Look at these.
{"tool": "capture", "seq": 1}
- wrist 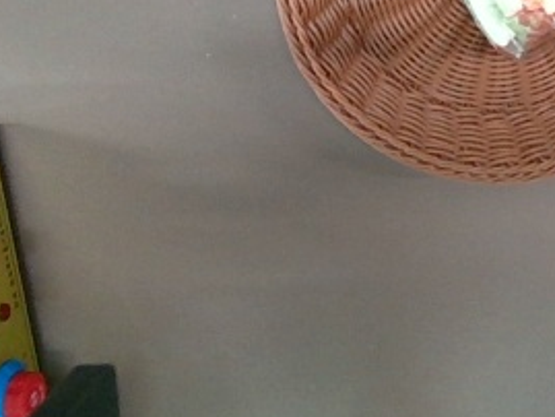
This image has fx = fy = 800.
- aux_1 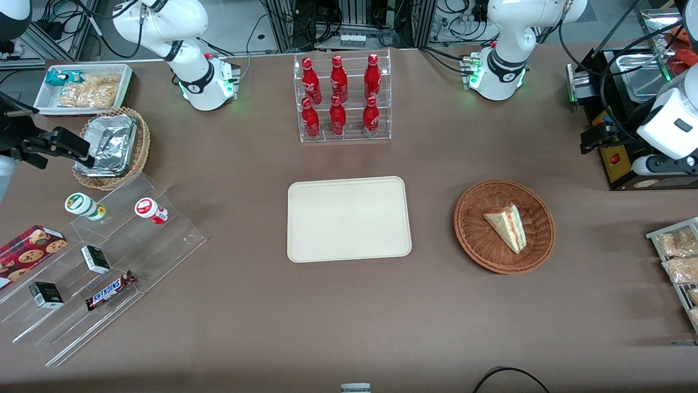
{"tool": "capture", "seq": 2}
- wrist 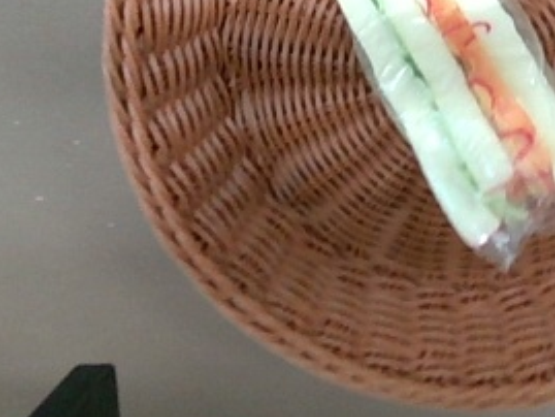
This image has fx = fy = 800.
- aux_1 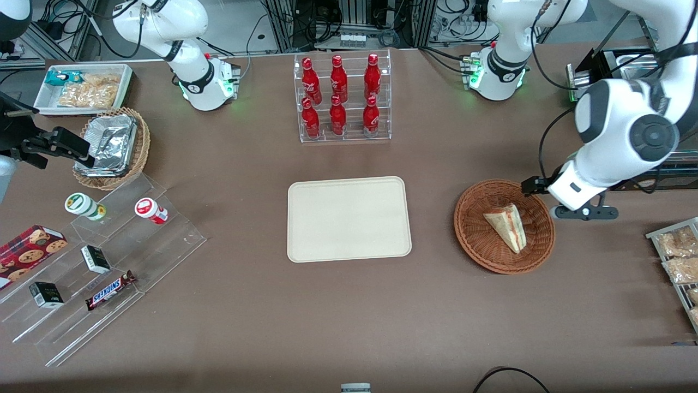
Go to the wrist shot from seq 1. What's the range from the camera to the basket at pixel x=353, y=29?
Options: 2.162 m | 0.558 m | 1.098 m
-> 0.558 m
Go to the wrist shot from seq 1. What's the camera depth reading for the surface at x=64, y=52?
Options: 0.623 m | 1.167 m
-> 0.623 m
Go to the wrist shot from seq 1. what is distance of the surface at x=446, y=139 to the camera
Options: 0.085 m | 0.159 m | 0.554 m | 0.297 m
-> 0.554 m
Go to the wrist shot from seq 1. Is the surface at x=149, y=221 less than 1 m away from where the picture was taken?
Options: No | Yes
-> Yes
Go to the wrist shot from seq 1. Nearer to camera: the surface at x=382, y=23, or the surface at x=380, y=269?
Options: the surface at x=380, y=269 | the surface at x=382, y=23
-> the surface at x=382, y=23
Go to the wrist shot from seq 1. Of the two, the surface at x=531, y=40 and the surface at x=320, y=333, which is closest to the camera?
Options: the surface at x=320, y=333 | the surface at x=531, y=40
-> the surface at x=531, y=40
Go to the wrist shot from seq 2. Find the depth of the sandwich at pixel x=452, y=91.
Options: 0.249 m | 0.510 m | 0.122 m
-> 0.249 m
